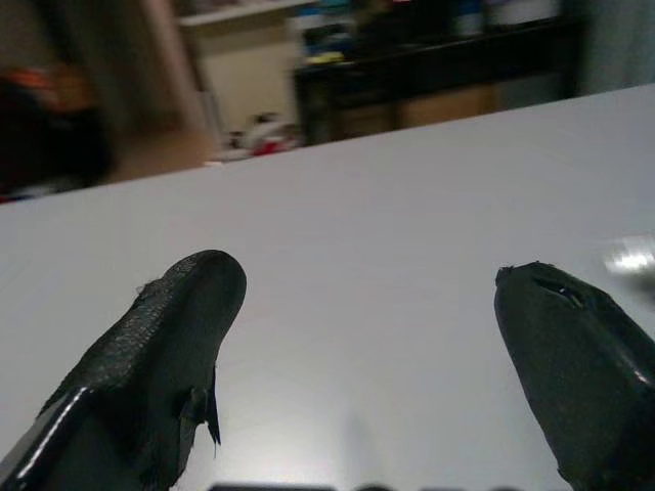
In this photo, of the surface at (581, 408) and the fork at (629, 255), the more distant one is the fork at (629, 255).
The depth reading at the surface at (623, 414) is 6.1 centimeters.
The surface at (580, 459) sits 7.1 centimeters from the camera.
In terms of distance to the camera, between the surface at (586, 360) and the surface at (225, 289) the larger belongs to the surface at (225, 289).
